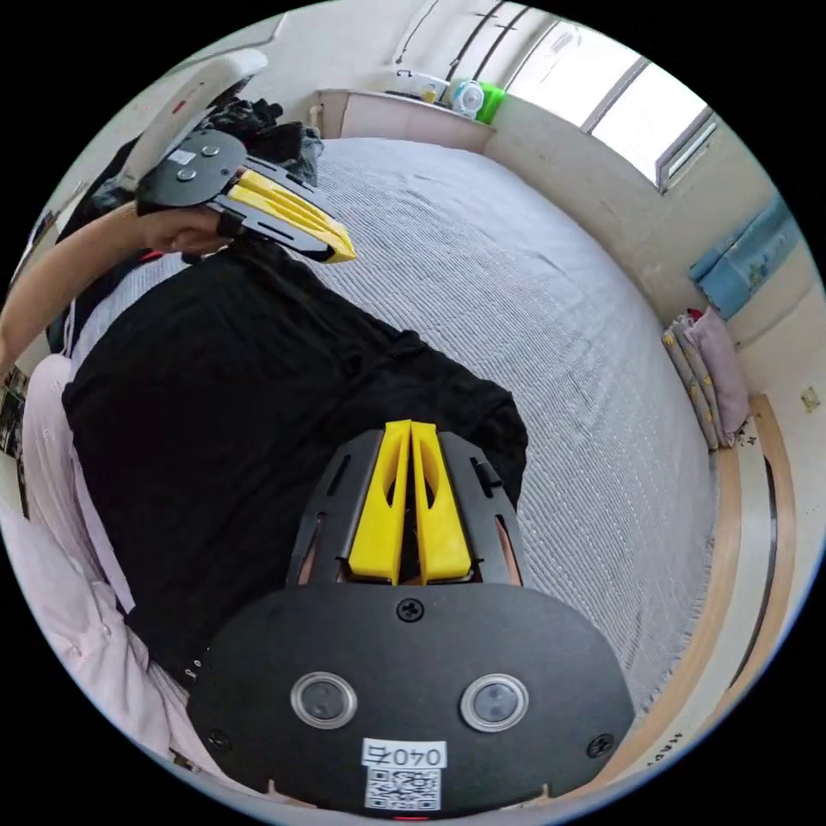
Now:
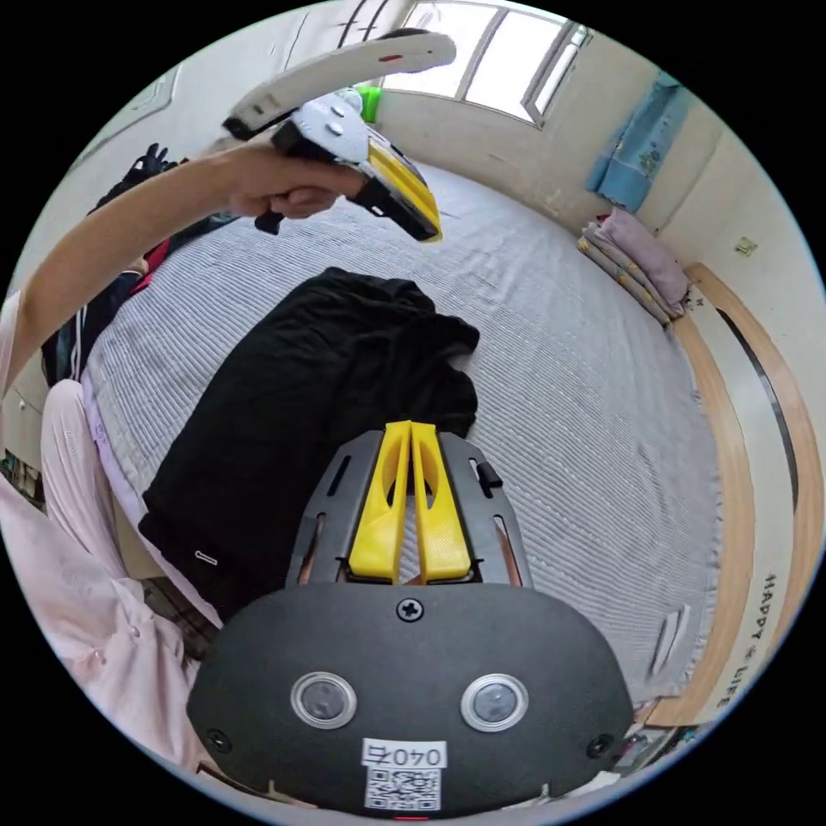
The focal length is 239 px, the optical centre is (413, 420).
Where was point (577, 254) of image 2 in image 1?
[659, 345]
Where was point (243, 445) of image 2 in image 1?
[245, 599]
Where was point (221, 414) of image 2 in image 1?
[216, 544]
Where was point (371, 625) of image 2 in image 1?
on the gripper
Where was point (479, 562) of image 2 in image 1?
on the gripper
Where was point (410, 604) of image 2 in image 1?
on the gripper
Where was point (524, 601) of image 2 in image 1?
on the gripper
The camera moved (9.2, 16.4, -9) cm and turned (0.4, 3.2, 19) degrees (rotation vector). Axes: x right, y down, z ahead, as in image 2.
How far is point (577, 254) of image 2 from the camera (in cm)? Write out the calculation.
In image 1: (659, 345)
Lens distortion: too large to triangulate
Depth ≈ 87.0 cm
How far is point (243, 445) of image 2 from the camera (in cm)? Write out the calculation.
In image 1: (245, 599)
Lens distortion: too large to triangulate
Depth ≈ 22.0 cm
